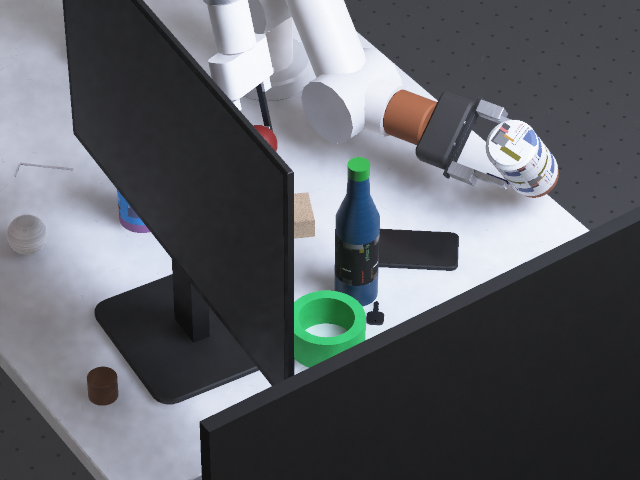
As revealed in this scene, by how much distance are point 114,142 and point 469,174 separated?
20.05 inches

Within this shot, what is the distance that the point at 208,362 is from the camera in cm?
317.0

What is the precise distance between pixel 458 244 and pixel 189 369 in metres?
0.45

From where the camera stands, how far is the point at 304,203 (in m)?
3.38

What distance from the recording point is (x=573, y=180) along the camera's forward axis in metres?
4.77

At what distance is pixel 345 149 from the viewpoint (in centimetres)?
351.7

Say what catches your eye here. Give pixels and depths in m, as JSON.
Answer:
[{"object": "jar", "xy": [522, 158], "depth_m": 3.244}]

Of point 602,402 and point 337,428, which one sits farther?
point 602,402

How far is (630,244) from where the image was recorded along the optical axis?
2925mm

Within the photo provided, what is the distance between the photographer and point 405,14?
518.0cm

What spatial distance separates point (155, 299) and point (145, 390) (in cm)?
16.5

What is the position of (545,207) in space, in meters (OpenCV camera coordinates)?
(0.325, -0.047, 3.423)

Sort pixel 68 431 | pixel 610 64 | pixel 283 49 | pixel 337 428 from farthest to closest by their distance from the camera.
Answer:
pixel 610 64
pixel 283 49
pixel 68 431
pixel 337 428

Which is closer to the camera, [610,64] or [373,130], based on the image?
[373,130]

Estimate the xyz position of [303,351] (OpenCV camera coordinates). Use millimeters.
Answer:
(-22, 148, 3164)

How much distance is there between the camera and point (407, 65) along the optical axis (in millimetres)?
5045

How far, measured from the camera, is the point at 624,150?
484.0 centimetres

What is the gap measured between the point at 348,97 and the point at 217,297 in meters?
0.48
